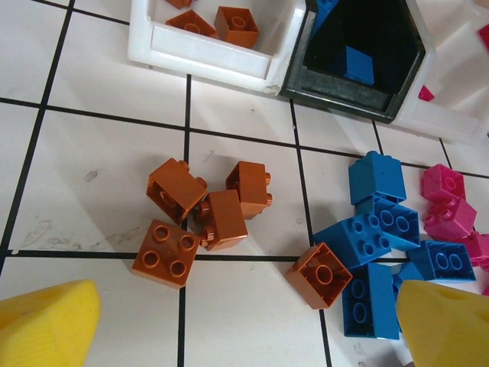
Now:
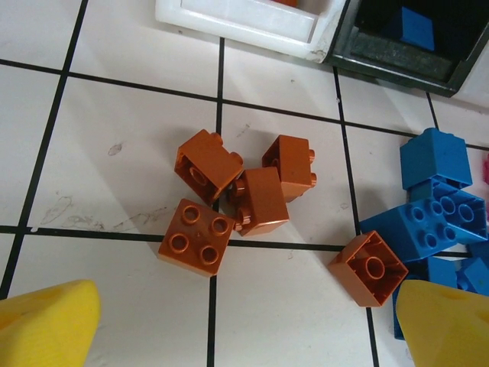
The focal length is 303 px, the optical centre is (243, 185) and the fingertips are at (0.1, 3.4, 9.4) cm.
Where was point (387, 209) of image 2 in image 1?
[335, 222]
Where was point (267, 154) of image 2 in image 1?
[230, 177]
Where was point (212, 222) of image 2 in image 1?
[180, 240]
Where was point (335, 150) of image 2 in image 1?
[291, 171]
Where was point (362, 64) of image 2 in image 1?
[312, 97]
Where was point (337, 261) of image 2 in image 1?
[293, 270]
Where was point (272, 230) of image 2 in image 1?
[234, 245]
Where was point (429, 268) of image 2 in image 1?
[369, 273]
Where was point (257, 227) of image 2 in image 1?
[220, 242]
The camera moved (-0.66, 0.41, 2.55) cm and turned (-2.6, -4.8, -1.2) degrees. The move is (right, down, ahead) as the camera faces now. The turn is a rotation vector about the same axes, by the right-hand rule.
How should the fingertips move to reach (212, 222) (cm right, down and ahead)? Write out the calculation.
In image 1: (180, 240)
Lens distortion: small
Corrected for the turn = (180, 240) rotated by (2.6, 4.8, 1.2) degrees = (205, 224)
Parallax in x = 205 - 212 = -7 px, too small to triangulate
Estimated depth ≈ 15.6 cm
Right of the camera = (x - centre x) × depth / focal length = (212 - 243) × 15.6 / 303 = -1.6 cm
Down from the camera = (y - centre y) × depth / focal length = (222 - 185) × 15.6 / 303 = 1.9 cm
Offset = (right, down, depth) - fingertips = (-1.6, 1.9, 15.6) - (0.1, 3.4, 9.4) = (-1.7, -1.5, 6.2) cm
Between the fingers? no
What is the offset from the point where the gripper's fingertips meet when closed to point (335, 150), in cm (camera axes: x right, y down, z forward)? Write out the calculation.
In image 1: (291, 171)
Lens distortion: small
Corrected for the turn = (291, 171) rotated by (2.6, 4.8, 1.2) degrees = (318, 158)
Parallax in x = 318 - 335 = -17 px
Pixels from centre = 318 - 243 = 75 px
Depth = (focal length × move right - pixels from centre × move ahead) / parallax = (303 × (-0.66) - 75 × 2.55) / (-17) = (-199.98 - 191.25) / (-17) = -391.23 / (-17) = 23.0 cm
Right of the camera = (x - centre x) × depth / focal length = (335 - 243) × 23.0 / 303 = 7.0 cm
Down from the camera = (y - centre y) × depth / focal length = (150 - 185) × 23.0 / 303 = -2.7 cm
Offset = (right, down, depth) - fingertips = (7.0, -2.7, 23.0) - (0.1, 3.4, 9.4) = (6.9, -6.1, 13.6) cm
Between the fingers? no
